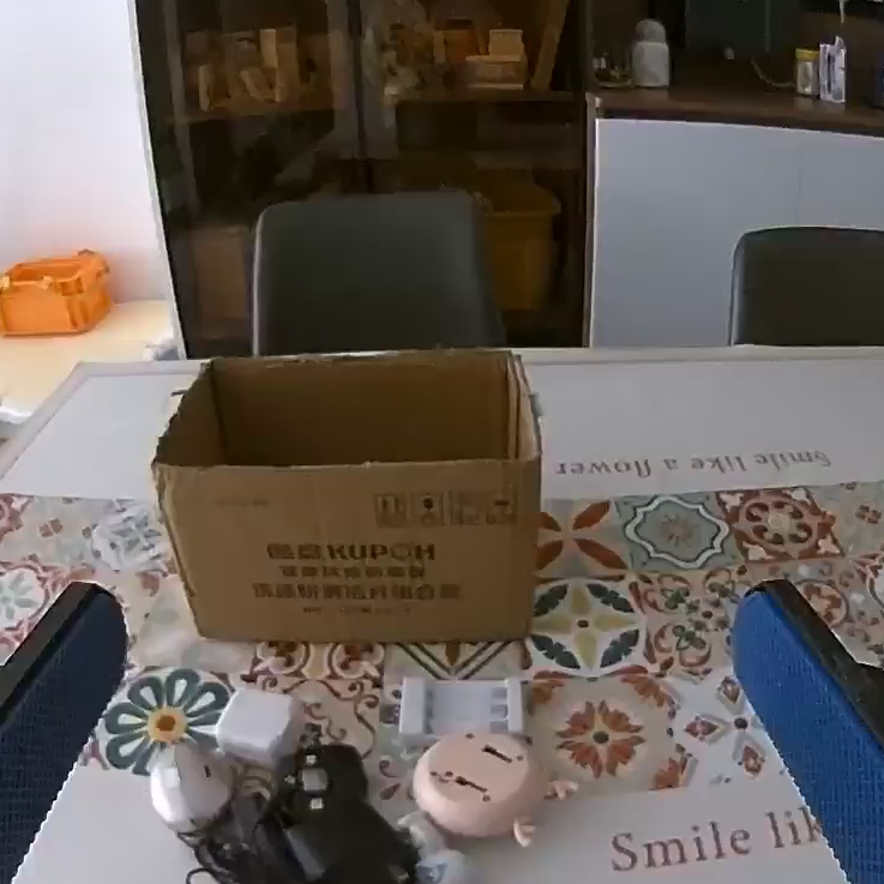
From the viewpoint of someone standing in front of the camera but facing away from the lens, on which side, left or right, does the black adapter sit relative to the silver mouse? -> Right.
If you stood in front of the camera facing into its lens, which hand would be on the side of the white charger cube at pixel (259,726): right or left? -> Right.
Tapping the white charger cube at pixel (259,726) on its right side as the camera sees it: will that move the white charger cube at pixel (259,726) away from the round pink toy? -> Yes.
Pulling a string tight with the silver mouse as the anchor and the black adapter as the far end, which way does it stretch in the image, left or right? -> Right.
